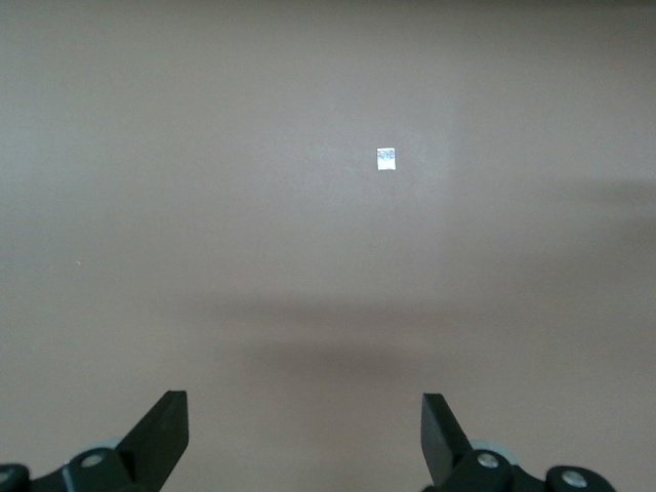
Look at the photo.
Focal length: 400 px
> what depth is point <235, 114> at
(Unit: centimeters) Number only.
56.4
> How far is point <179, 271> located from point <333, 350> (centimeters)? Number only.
25.4
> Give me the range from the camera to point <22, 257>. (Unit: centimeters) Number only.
59.1
